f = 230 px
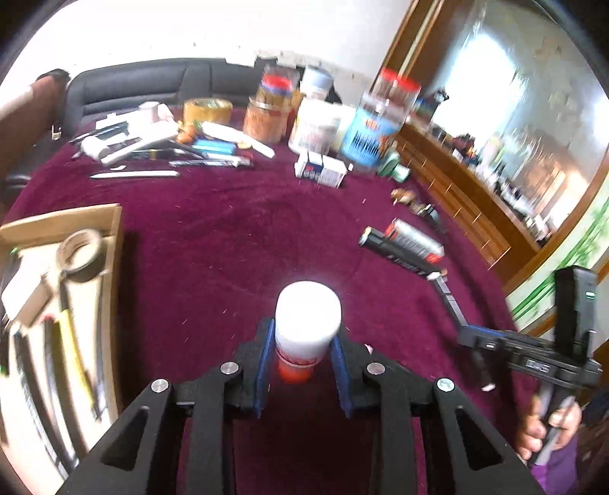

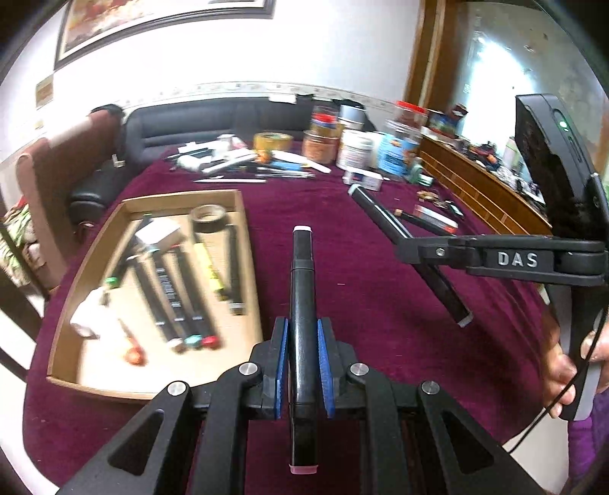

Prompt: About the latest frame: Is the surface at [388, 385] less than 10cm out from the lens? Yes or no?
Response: Yes

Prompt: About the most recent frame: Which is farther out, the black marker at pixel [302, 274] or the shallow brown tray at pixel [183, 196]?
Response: shallow brown tray

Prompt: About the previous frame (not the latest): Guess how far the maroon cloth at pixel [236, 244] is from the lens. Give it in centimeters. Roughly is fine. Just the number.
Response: 24

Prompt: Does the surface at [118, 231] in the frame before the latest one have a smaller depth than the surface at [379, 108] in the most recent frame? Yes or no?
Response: Yes

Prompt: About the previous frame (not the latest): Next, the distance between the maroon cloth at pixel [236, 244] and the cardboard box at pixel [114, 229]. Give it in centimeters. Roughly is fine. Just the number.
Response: 13

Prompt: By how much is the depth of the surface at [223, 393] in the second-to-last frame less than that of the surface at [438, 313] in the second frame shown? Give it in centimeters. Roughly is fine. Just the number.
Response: 20

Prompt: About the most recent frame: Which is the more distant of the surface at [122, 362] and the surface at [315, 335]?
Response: surface at [122, 362]

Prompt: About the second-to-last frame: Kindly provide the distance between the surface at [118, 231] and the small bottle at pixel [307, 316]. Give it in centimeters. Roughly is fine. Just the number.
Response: 18

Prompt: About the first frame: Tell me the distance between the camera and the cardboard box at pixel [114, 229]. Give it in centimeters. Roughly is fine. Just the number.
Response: 16

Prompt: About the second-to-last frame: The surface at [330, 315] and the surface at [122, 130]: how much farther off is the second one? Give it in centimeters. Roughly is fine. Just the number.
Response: 21

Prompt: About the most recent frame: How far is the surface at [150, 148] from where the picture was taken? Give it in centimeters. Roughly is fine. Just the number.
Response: 116

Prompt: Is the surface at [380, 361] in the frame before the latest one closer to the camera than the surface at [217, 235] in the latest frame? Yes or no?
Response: Yes

